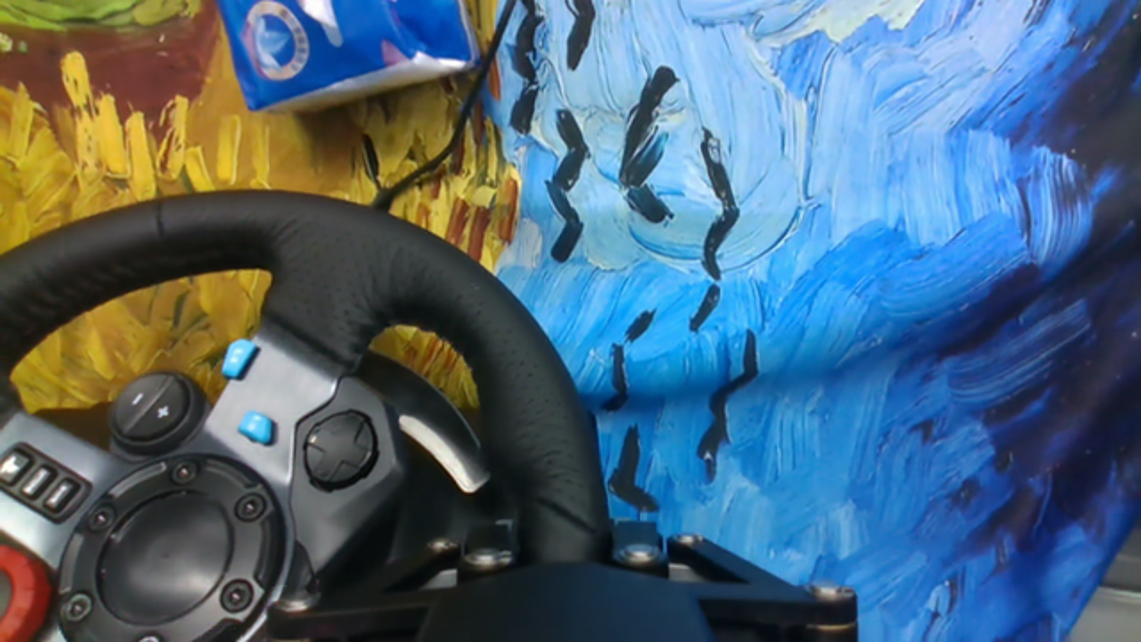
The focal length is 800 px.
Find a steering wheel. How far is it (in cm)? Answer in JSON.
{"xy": [175, 528], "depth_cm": 25.2}
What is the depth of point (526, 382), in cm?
26.8
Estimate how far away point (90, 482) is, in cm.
26.0
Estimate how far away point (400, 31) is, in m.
0.33
